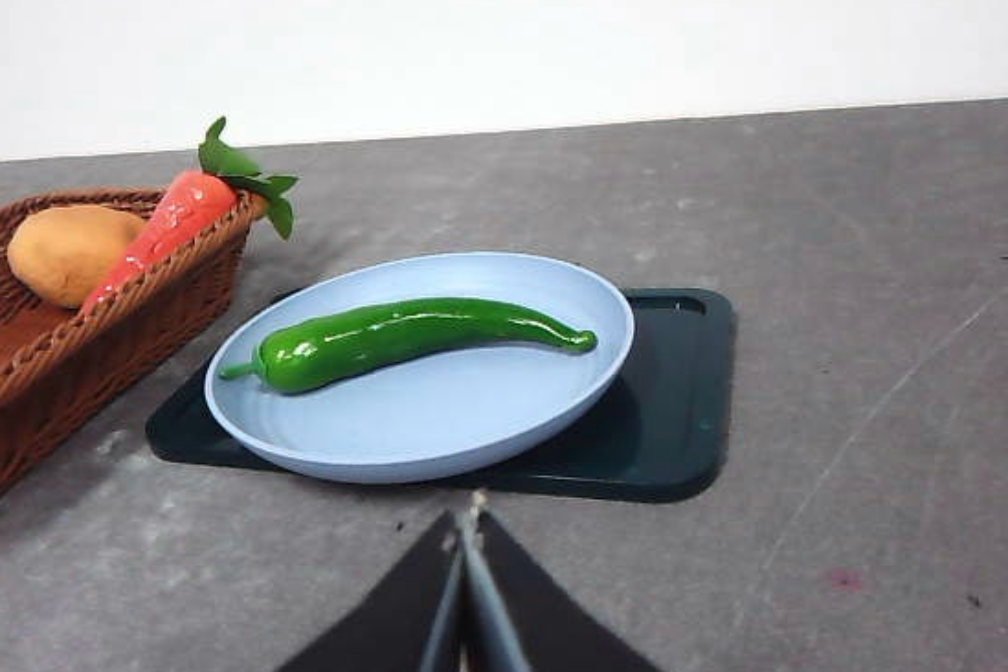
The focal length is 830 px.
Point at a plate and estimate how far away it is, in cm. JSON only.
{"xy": [439, 415], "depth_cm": 37.4}
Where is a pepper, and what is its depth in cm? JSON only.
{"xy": [309, 355], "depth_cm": 38.9}
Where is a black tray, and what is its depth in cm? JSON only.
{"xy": [652, 443], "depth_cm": 33.8}
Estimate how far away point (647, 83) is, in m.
0.688
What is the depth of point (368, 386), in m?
0.403
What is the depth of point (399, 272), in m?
0.458
